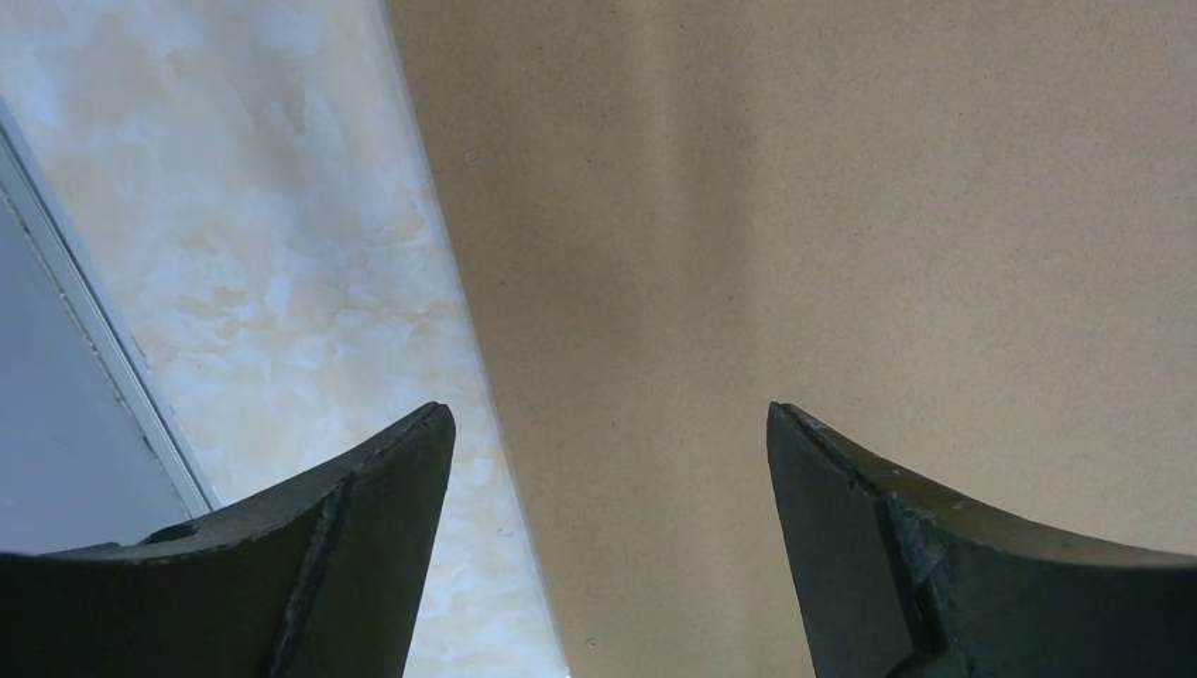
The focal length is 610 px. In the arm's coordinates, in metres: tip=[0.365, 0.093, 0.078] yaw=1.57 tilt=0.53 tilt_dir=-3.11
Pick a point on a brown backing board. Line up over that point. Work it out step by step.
Brown backing board: pixel (820, 204)
Where the gripper would land: (612, 340)
Gap right in the picture ≈ 0.063 m
Gap up in the picture ≈ 0.045 m
Picture right, in the arm's axes = (cos(yaw), sin(yaw)) = (cos(1.57), sin(1.57)) = (0.001, 1.000)
Picture up, in the arm's axes = (-sin(yaw), cos(yaw)) = (-1.000, 0.001)
Move = gap right × picture right + gap up × picture up = 0.063 × (0.001, 1.000) + 0.045 × (-1.000, 0.001) = (-0.045, 0.063) m
New position = tip + move = (0.365, 0.093) + (-0.045, 0.063) = (0.320, 0.156) m
Distance to move = √((-0.045)² + 0.063²) = 0.077 m
Lined up already (within 0.02 m)? 0.077 ≥ 0.02, so no
